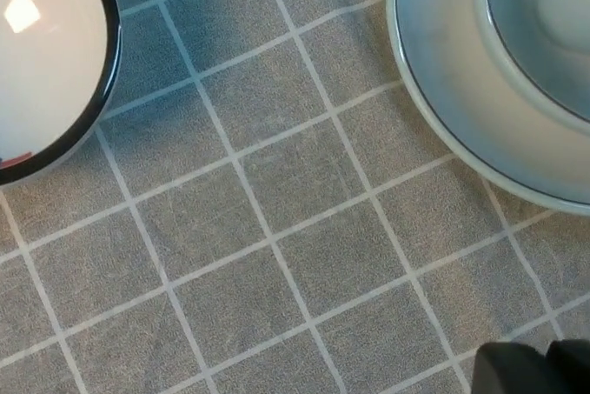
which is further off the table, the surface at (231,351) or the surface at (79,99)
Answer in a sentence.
The one that's higher is the surface at (79,99).
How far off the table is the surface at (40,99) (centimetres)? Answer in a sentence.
Measured up from the table, the surface at (40,99) is at 3.2 centimetres.
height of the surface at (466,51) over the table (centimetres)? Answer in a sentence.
Relative to the table, the height of the surface at (466,51) is 1.6 centimetres.
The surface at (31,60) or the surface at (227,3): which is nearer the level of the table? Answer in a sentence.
The one that's lower is the surface at (227,3).
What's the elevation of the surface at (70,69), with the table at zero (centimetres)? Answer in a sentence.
The surface at (70,69) is 3.9 centimetres above the table.
